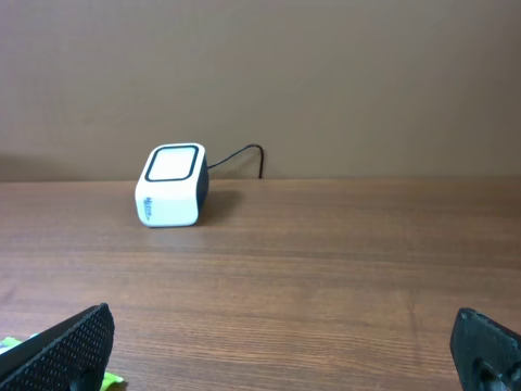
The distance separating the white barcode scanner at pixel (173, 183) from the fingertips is 42.8 centimeters.
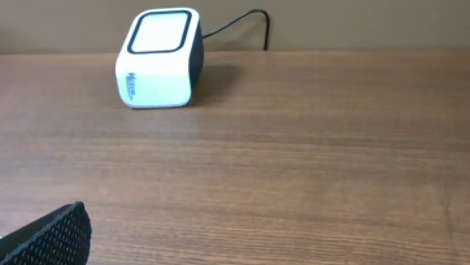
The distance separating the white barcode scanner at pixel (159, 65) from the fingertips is 42.1 centimeters.
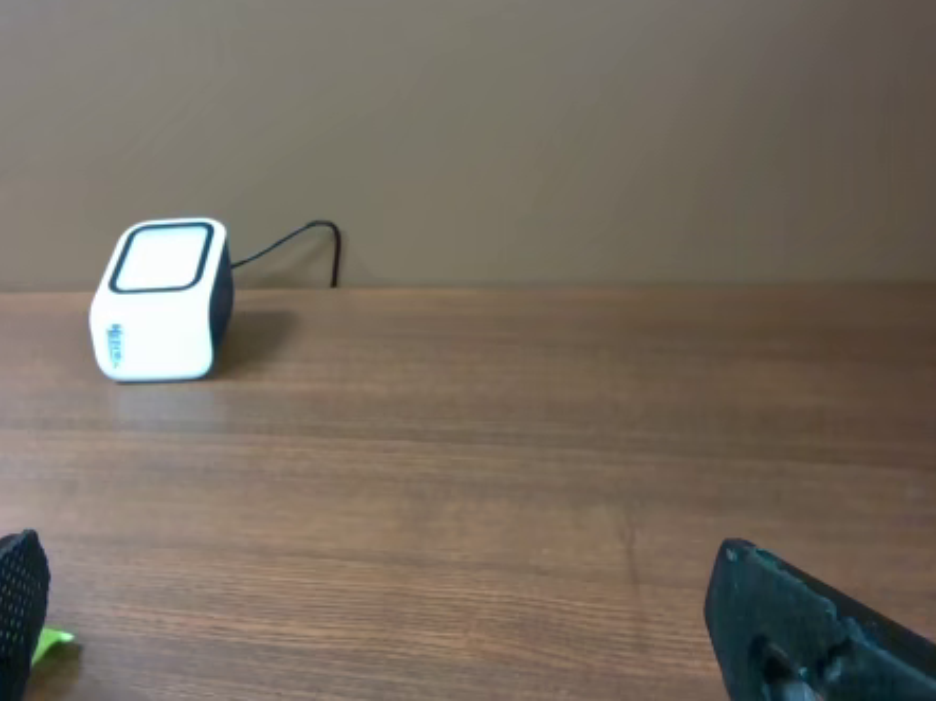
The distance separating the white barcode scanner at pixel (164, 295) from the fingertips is 42.8 centimeters.
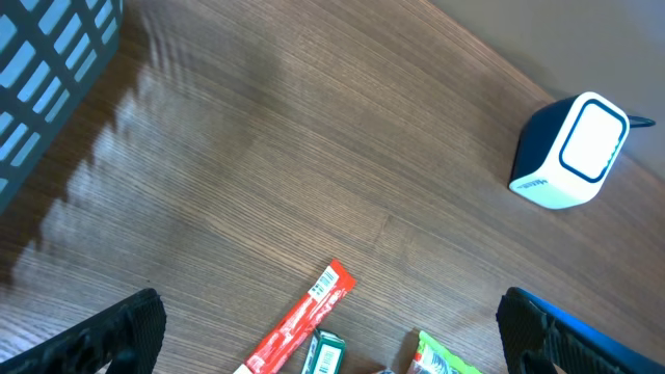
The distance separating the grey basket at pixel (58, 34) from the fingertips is 23.2 centimeters.
